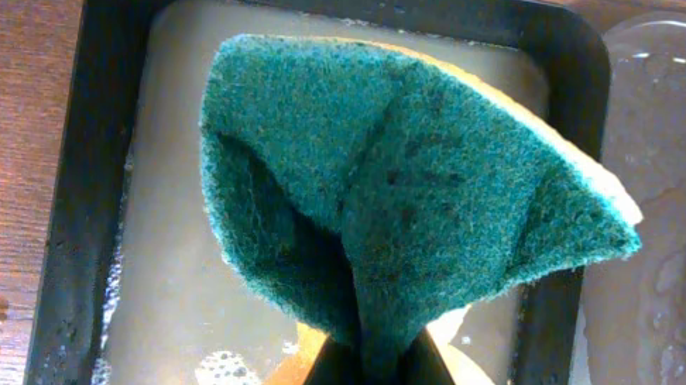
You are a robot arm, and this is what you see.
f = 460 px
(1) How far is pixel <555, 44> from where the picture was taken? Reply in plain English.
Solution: From where the picture was taken, pixel <555, 44> is about 17.7 cm away.
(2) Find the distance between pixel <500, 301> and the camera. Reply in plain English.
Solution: Looking through the camera, pixel <500, 301> is about 20.1 cm away.
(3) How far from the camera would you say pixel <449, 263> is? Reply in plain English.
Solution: The distance from the camera to pixel <449, 263> is 7.0 cm.
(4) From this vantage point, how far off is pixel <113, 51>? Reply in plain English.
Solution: From the lens, pixel <113, 51> is about 17.7 cm away.
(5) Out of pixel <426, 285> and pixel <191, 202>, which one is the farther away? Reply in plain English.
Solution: As for pixel <426, 285> and pixel <191, 202>, the farther away is pixel <191, 202>.
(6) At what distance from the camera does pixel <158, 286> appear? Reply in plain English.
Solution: The distance from the camera to pixel <158, 286> is 20.0 cm.
